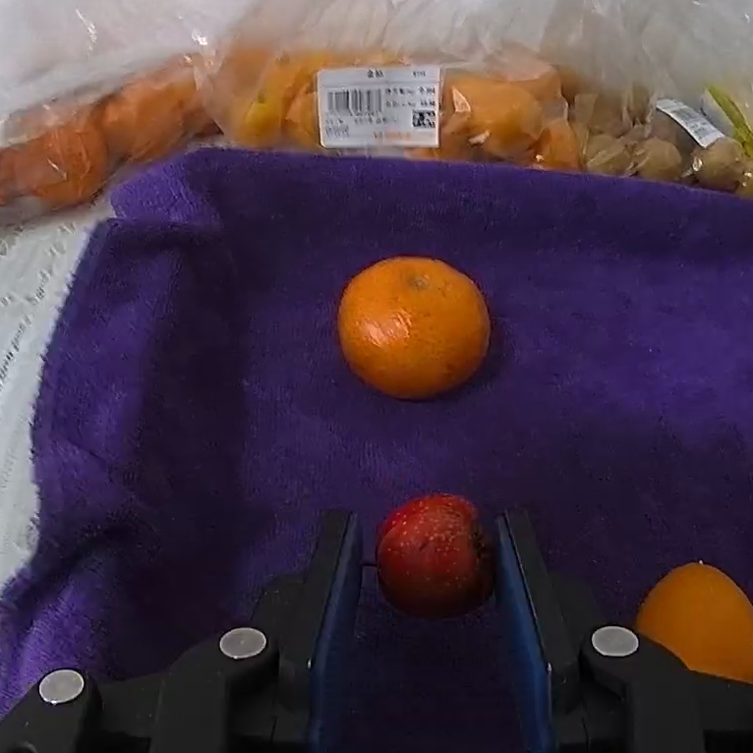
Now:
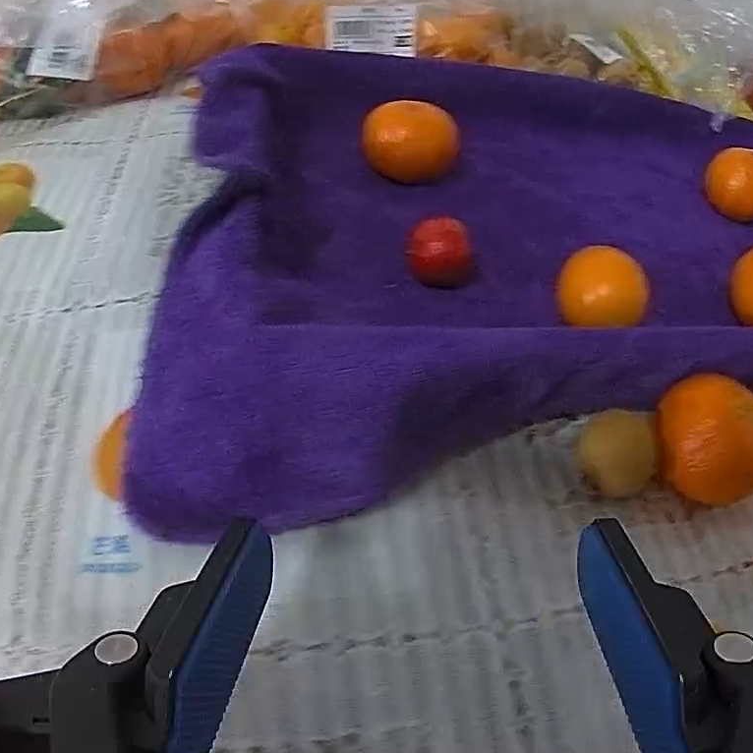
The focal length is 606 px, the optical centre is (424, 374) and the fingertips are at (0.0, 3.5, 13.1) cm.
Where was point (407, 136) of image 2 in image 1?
[403, 330]
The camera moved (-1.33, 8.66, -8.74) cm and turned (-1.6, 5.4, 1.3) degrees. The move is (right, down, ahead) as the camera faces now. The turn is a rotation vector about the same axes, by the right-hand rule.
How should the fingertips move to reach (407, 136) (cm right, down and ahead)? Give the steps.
In image 1: (403, 330)
Lens distortion: too large to triangulate
Estimated depth ~ 24.1 cm
Right of the camera ~ -0.7 cm
Down from the camera ~ -10.0 cm
Offset = (right, down, depth) - fingertips = (-0.7, -10.0, 24.1) - (0.0, 3.5, 13.1) = (-0.7, -13.5, 11.0) cm
Between the fingers? no
